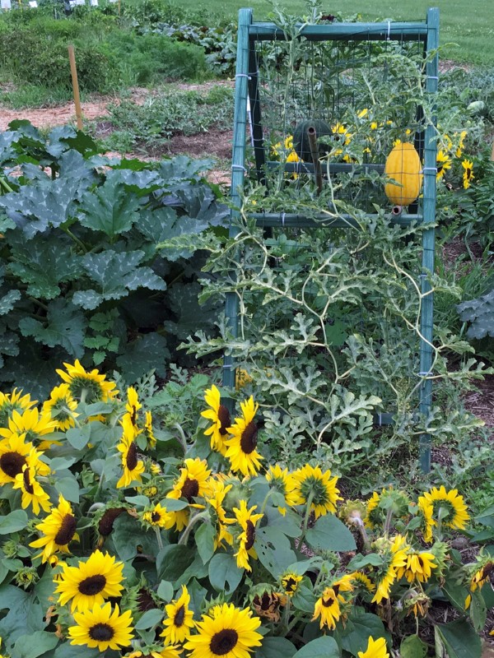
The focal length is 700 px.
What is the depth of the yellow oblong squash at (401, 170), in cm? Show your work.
Edges: (402, 142), (402, 206)
Physical size: about 23.0 cm
Size in pixels = 206 - 142 = 64 px
Depth = focal length * physical size / size in pixels = 700 * 23.0 / 64 = 251.6 cm
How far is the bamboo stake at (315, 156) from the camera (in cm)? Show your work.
Edges: (310, 126), (320, 192)
Physical size: about 24.6 cm
Size in pixels = sqrt((320 - 310)^2 + (192 - 126)^2) = 67 px
Depth = focal length * physical size / size in pixels = 700 * 24.6 / 67 = 257.0 cm
